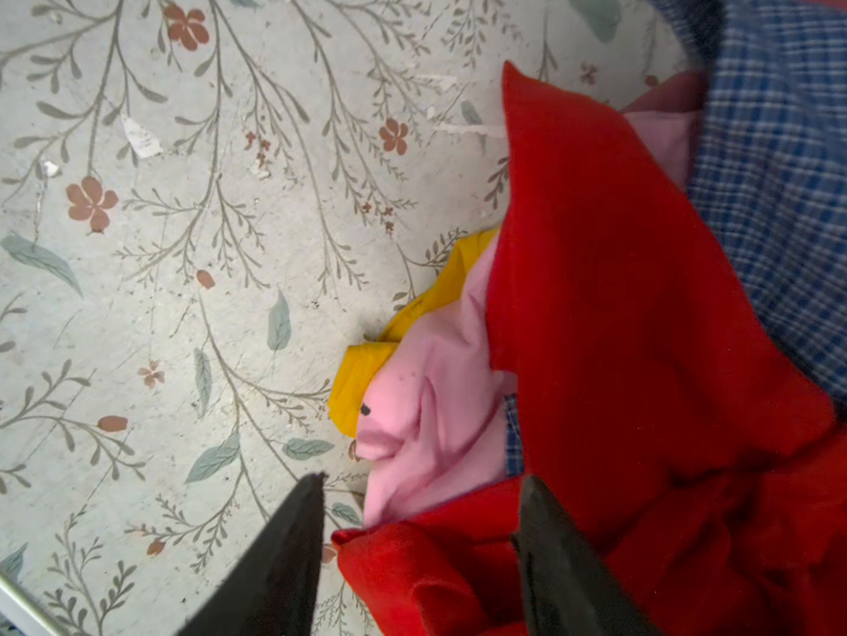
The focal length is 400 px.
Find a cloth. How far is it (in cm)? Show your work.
Pixel: (433, 421)
Edges: (367, 388), (507, 373)
Span in pixels = sqrt((507 - 367)^2 + (388 - 373)^2) = 141 px
True span: about 5.7 cm
Distance = focal length * true span / span in pixels = 400 * 5.7 / 141 = 16.2 cm
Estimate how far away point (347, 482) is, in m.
0.205
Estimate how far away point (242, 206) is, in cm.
17.0
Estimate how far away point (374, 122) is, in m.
0.178
